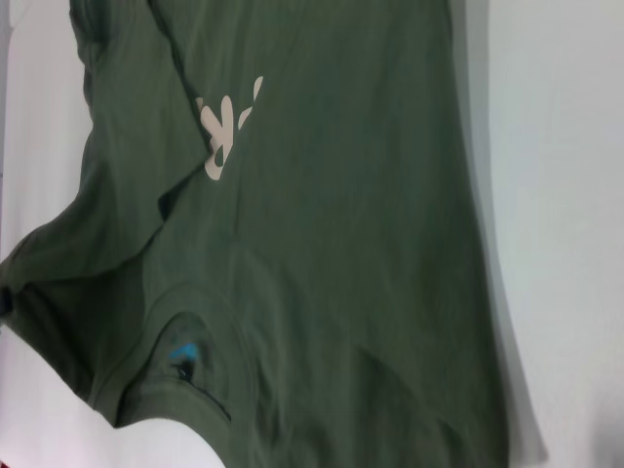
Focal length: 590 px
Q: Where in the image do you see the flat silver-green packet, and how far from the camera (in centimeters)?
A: Not in frame.
